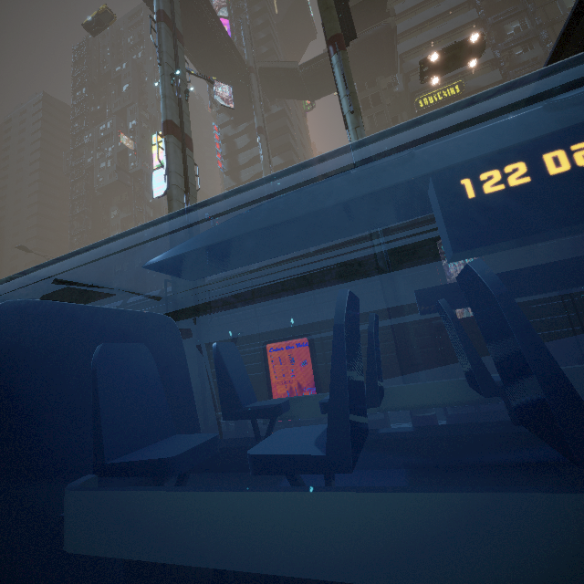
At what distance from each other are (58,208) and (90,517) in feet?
317

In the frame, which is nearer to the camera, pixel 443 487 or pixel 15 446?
pixel 443 487

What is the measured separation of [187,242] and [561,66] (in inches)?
569

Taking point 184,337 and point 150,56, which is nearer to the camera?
point 184,337

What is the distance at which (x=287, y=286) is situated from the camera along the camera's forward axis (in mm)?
27266

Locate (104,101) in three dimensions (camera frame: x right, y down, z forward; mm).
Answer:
(-42866, -43492, 66750)

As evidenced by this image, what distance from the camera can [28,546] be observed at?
200cm

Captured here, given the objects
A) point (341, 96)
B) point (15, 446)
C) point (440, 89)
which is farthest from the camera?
point (440, 89)

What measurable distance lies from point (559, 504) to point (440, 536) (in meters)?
0.30

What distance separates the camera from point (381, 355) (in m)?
23.4

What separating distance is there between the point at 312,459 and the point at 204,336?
1612cm

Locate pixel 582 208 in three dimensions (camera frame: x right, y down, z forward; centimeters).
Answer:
(74, -21, 74)

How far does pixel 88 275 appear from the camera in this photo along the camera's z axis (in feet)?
185

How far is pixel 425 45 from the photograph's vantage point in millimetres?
36406

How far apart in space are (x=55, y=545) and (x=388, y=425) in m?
12.9

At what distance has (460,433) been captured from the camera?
2111 millimetres

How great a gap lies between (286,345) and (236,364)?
2369cm

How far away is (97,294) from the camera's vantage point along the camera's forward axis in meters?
56.8

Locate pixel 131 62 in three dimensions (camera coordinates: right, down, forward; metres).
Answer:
(-34.45, -49.37, 62.81)

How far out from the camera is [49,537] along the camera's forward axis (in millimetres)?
2117

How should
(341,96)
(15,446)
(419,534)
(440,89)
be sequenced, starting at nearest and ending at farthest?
(419,534) < (15,446) < (341,96) < (440,89)

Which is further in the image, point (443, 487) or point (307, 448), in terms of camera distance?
point (307, 448)

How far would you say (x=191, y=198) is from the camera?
18203mm
